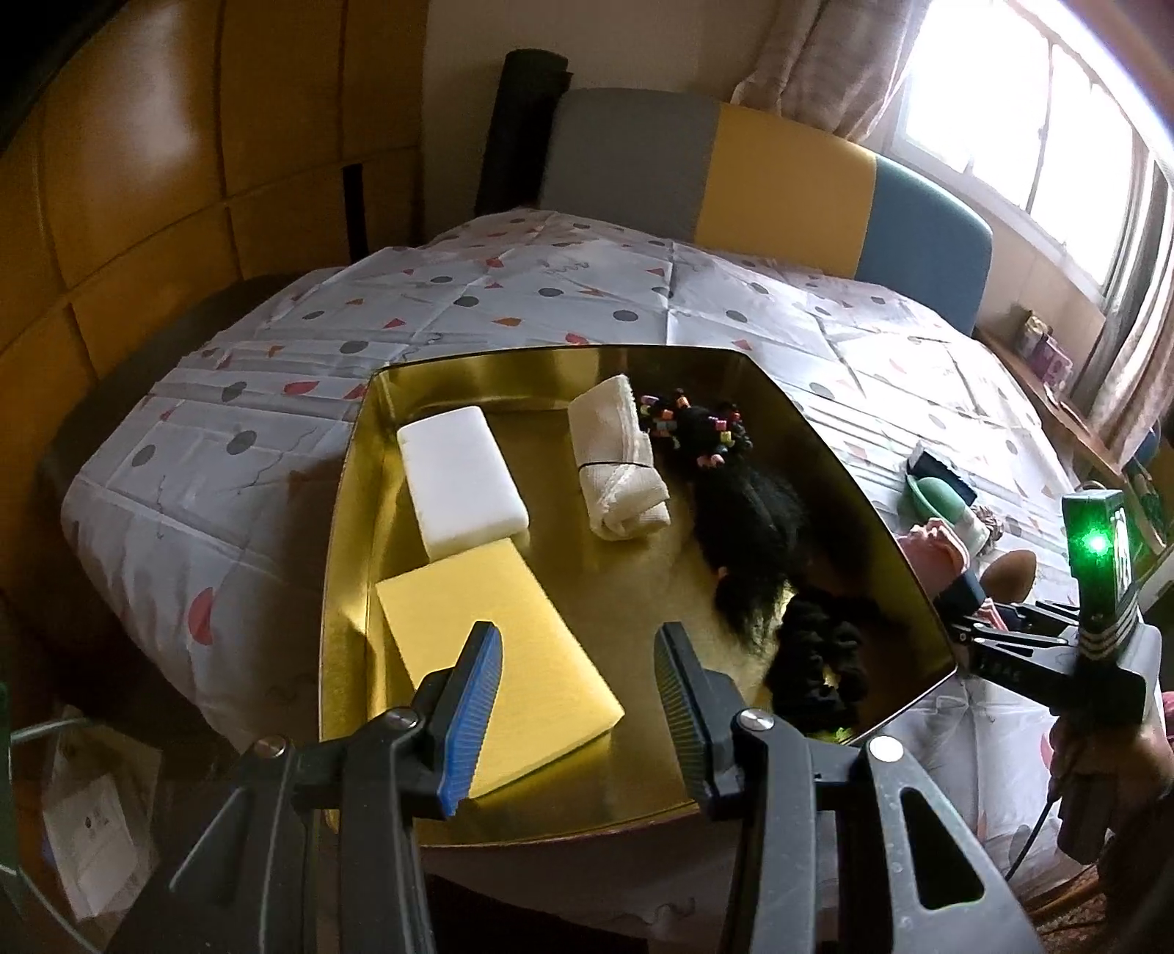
Range to the black scrunchie?
18.7 cm

Farther one, the white sponge or the gold tray?
the white sponge

Before I do anything, I need to know how wide the cream cloth roll is.
4.8 cm

What's the z-distance of the cream cloth roll from the camera?
24.8 cm

